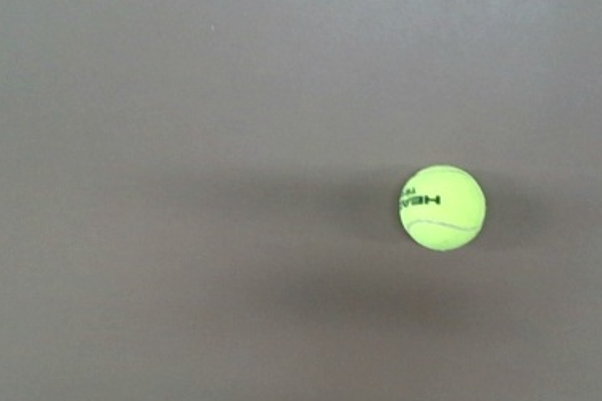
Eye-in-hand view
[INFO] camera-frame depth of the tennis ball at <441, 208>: 452 mm.
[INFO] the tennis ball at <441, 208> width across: 63 mm.
